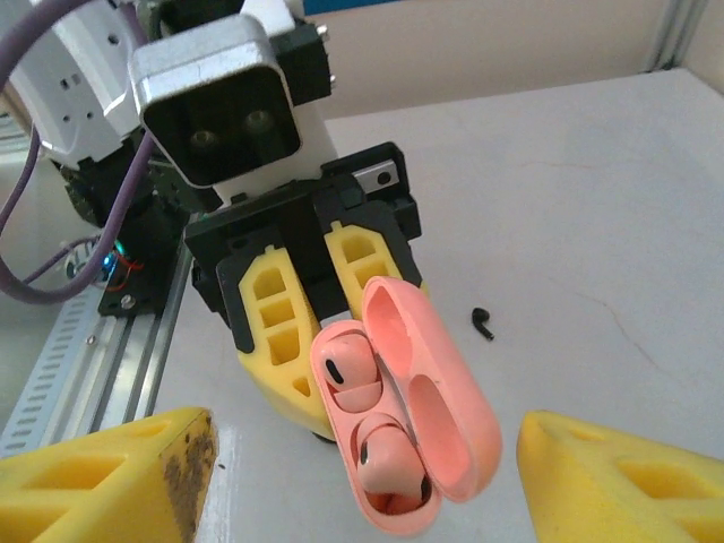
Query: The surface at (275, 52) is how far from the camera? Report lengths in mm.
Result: I'd say 133 millimetres.
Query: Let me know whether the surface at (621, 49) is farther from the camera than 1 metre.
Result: no
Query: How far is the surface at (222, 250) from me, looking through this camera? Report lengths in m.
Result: The surface at (222, 250) sits about 0.178 metres away.
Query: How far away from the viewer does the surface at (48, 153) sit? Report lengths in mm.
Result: About 387 millimetres.
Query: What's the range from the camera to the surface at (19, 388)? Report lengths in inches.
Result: The depth is 16.4 inches.
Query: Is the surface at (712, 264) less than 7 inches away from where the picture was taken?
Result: no
